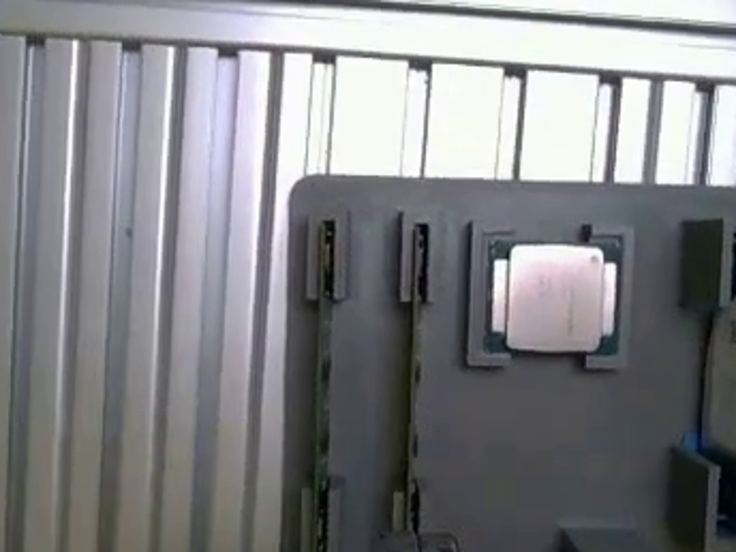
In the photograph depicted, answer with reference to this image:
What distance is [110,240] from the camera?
349mm

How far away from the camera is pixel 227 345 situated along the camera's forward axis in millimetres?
351

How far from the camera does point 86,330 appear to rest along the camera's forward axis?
0.349 m

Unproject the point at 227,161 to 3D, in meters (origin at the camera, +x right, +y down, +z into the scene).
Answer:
(-0.059, -0.047, 0.353)

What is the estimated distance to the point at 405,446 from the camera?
0.347m

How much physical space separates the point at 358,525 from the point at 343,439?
3.7 cm

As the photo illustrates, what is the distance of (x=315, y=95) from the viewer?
0.354 meters

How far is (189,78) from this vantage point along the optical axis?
0.348 meters

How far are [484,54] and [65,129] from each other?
0.175 meters

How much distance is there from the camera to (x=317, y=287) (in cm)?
32.1

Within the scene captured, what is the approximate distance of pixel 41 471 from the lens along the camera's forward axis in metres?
0.349

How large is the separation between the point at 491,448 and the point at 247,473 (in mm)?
103

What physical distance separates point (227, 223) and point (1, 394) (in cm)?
12.0

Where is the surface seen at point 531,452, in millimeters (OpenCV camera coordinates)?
(68, 73, 348)

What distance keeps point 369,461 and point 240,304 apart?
3.31 inches

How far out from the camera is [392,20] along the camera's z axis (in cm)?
35.1

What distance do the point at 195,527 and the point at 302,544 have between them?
5.1 centimetres

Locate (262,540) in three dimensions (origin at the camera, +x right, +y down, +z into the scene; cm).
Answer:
(-4.5, 11.3, 35.4)

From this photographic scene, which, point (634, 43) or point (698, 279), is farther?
point (634, 43)
